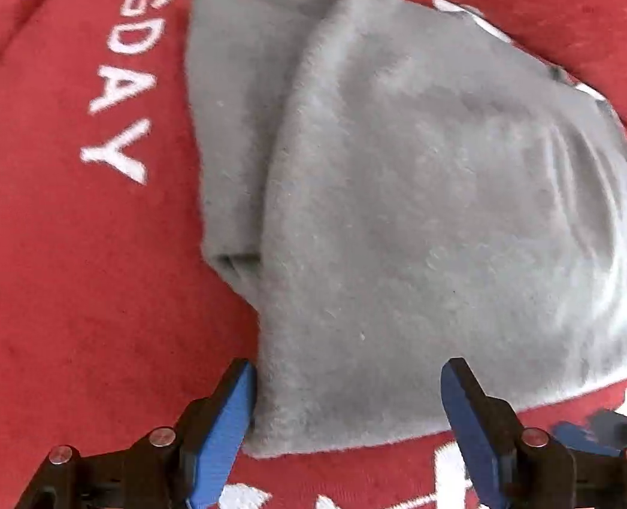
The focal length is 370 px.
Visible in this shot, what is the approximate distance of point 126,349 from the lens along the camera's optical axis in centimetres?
14.5

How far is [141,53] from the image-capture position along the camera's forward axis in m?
0.177

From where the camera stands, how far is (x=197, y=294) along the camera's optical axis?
15.8cm

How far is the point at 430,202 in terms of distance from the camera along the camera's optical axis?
16.8cm

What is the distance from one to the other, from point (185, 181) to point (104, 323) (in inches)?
2.98

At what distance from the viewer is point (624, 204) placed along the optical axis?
0.811 feet

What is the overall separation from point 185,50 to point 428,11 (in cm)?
17.0

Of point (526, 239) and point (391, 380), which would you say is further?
point (526, 239)

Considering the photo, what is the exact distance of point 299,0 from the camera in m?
0.193

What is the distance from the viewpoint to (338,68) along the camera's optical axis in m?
0.172

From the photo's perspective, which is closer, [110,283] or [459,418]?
[459,418]

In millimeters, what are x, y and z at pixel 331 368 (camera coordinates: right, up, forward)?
(7, -44, 137)

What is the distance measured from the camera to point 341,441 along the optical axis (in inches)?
5.28

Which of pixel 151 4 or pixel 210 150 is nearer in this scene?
pixel 210 150

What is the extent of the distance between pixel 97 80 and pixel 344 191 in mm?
156

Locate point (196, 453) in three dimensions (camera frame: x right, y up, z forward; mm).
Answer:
(-27, -44, 72)

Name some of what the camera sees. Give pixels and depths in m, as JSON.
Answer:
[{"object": "grey garment", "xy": [436, 196], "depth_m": 0.171}, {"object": "red cushion cover", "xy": [47, 279], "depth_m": 0.142}]

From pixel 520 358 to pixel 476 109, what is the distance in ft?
0.496
